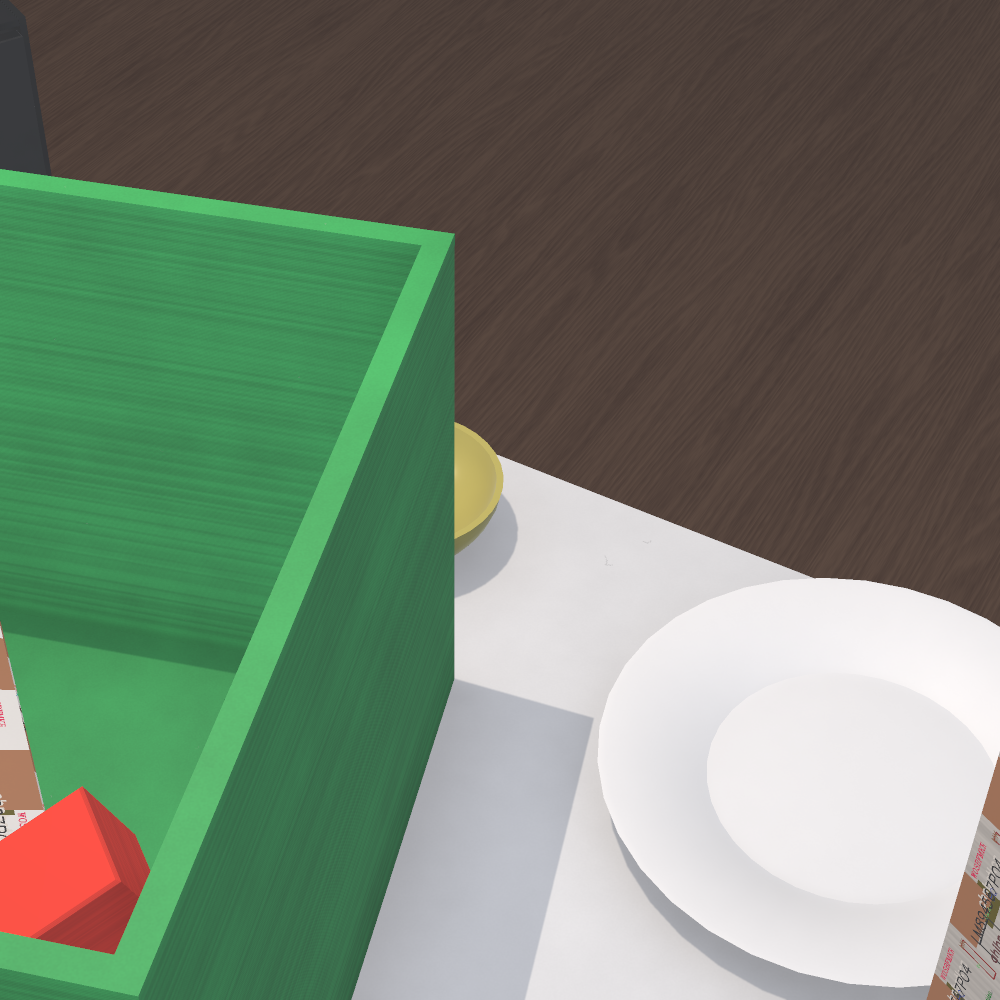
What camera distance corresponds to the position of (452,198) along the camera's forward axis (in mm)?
2708

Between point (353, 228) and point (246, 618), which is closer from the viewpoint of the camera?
point (353, 228)

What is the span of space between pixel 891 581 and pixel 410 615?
61.57 inches

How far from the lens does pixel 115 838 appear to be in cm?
57.1

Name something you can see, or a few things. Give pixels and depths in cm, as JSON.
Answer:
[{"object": "plate", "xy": [809, 770], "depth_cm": 75.7}]

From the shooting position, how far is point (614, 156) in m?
2.793

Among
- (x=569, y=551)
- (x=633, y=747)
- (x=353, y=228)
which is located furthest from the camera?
(x=569, y=551)

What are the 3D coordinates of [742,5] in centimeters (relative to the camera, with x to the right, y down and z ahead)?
(39.0, -79.5, 312.4)

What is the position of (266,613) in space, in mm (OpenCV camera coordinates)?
(-62, 30, 516)

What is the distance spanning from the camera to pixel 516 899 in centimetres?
71.6

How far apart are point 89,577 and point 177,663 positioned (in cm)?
5.0

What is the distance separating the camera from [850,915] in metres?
0.704

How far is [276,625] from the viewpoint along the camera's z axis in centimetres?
51.3

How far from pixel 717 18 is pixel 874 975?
8.524 ft

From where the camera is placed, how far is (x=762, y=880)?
716 millimetres

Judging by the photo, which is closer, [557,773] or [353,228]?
[353,228]

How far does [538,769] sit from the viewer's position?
761mm

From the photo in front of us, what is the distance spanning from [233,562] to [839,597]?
252mm
